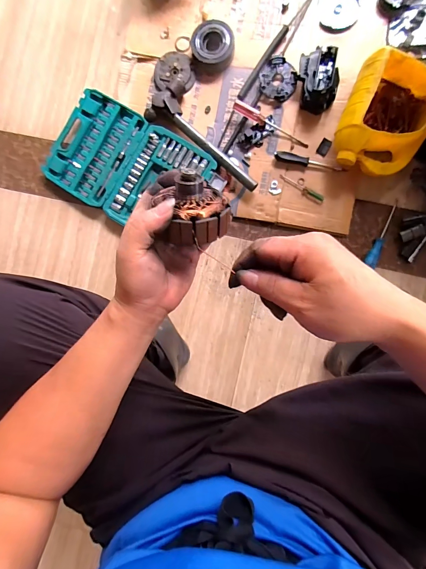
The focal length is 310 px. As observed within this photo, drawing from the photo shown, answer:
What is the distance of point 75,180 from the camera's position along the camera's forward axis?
78.5 centimetres

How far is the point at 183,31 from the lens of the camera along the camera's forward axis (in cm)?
78.3

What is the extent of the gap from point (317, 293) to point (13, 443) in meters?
0.300

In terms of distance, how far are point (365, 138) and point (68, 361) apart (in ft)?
2.213

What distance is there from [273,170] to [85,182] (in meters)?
0.474

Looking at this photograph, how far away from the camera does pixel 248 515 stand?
30.9 cm

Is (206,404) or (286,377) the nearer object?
(206,404)

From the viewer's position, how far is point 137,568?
0.233 meters

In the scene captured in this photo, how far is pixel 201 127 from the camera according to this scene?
0.766 meters

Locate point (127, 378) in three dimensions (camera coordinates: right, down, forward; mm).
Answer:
(-90, 98, 318)

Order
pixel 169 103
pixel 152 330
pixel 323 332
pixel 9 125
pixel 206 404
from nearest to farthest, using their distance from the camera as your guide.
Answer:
1. pixel 323 332
2. pixel 152 330
3. pixel 206 404
4. pixel 169 103
5. pixel 9 125

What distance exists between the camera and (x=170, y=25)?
78.1 centimetres

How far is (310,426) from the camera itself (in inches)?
15.80

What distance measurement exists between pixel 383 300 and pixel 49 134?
0.932 meters

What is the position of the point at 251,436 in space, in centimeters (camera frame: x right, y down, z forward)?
(5.1, 20.4, 41.0)

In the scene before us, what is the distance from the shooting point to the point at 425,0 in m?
0.714

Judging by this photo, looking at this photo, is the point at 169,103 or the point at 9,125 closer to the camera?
the point at 169,103

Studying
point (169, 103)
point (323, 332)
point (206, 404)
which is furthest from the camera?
point (169, 103)

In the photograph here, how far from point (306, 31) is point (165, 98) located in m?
0.380

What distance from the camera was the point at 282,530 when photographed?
12.40 inches

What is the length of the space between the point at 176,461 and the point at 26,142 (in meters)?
0.870

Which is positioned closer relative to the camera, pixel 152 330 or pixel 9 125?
pixel 152 330

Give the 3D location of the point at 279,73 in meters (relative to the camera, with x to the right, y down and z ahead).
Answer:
(0.159, -0.503, 0.728)
